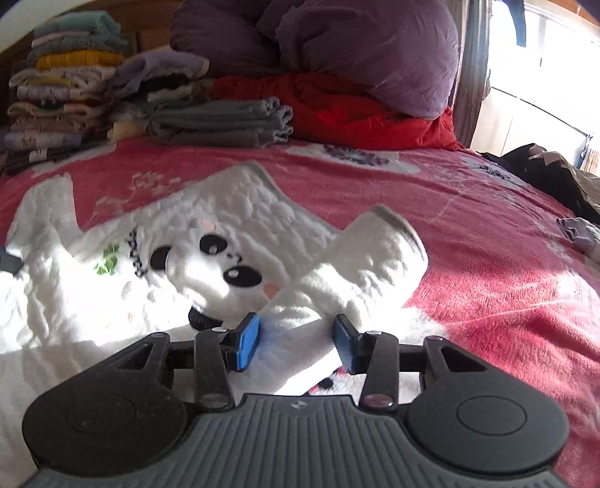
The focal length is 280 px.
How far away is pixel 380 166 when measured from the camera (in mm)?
451

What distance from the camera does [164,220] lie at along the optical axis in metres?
0.219

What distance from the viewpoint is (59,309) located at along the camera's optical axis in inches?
4.66

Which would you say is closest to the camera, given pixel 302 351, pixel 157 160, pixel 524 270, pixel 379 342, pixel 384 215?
pixel 379 342

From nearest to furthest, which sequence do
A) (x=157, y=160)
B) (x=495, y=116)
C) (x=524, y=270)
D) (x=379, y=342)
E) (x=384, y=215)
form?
(x=379, y=342) → (x=384, y=215) → (x=524, y=270) → (x=157, y=160) → (x=495, y=116)

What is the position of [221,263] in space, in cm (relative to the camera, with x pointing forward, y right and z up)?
(19.7, -5.4, -0.8)

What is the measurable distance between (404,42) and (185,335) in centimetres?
59.8

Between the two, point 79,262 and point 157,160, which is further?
point 157,160

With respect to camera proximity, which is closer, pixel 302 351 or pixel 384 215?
pixel 302 351

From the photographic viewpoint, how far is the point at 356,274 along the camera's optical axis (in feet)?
0.491

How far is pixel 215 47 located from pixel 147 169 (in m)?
0.445

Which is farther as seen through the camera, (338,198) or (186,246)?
(338,198)

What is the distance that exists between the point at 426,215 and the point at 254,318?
0.860 feet

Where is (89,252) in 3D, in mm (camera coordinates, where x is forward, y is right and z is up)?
(188, -174, 0)

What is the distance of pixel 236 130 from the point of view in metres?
0.429

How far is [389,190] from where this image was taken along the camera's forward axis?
34.9cm

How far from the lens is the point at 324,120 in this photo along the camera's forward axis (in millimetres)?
492

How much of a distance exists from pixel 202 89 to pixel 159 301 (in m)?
0.579

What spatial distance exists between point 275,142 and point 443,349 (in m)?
0.471

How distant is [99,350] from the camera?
113mm

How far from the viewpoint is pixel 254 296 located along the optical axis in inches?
7.09

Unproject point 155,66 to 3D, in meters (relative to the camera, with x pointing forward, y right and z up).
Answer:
(0.390, -0.264, 0.352)

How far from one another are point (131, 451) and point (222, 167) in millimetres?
376
